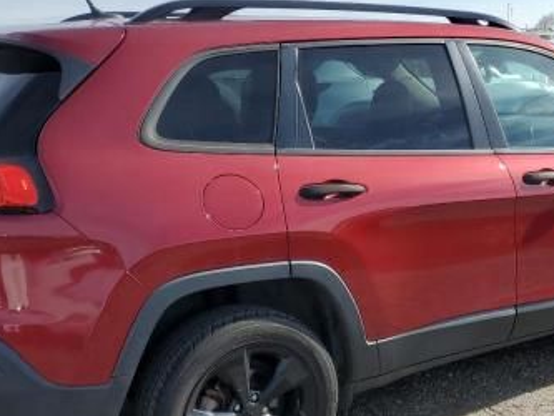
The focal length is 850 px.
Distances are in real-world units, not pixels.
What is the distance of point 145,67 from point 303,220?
0.73m

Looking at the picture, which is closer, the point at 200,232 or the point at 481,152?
the point at 200,232

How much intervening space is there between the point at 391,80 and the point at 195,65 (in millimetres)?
870

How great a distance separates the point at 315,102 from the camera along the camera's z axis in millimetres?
3195

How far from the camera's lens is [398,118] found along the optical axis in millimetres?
3390

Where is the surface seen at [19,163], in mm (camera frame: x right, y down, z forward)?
(-779, -131, 2670)

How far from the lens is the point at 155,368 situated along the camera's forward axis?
2820mm

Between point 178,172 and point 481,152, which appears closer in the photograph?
point 178,172

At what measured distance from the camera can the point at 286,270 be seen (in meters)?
2.97

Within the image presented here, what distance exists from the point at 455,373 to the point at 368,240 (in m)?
1.37

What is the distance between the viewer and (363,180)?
10.3 feet

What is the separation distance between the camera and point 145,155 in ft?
9.19

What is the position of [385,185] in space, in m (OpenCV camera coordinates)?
(0.41, -0.08, 3.19)

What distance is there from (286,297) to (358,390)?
0.50m

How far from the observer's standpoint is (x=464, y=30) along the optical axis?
3.68 meters

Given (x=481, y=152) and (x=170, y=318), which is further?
(x=481, y=152)

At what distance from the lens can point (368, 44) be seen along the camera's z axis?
3.40 meters

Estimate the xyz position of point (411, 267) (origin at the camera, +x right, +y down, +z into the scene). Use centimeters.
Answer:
(52, 23, 328)

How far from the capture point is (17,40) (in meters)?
2.98

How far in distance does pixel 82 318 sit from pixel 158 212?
1.33ft

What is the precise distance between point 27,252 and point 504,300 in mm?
1999
